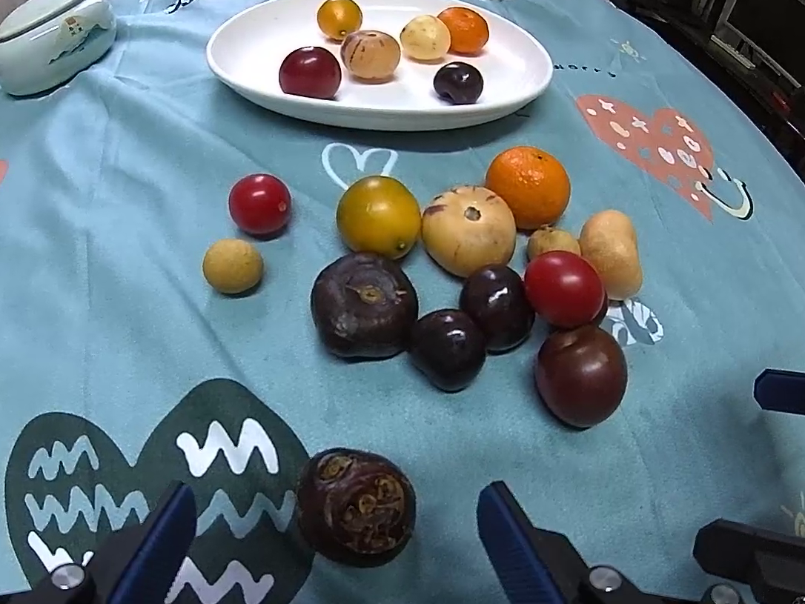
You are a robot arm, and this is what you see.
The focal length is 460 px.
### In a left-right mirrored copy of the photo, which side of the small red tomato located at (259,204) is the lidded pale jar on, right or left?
right

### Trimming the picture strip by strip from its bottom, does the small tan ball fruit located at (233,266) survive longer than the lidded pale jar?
no

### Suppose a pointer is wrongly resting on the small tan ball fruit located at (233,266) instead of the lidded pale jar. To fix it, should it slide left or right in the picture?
left

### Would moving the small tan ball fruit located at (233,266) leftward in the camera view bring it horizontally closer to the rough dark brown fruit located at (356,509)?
no

